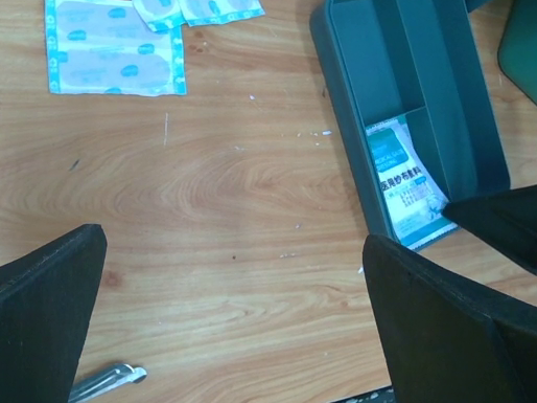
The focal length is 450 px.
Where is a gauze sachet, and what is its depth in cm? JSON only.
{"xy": [412, 192], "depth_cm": 36.7}
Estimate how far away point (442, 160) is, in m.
0.38
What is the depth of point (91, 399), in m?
0.28
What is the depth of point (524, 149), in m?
0.47
